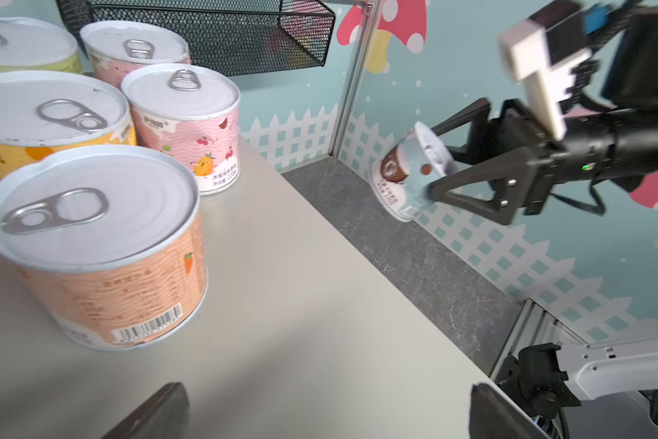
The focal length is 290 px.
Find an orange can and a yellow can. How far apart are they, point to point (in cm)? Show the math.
Orange can: at (92, 218), depth ≈ 11.5 cm
Yellow can: at (24, 115), depth ≈ 14.6 cm
Offset in the image plane ≈ 7.9 cm
Depth offset = 14.6 − 11.5 = 3.1 cm
Distance = √(offset in the image plane² + depth offset²) = √(7.9² + 3.1²) = 8.5 cm
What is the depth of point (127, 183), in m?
0.133
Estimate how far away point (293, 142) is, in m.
0.880
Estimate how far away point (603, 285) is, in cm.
63.3
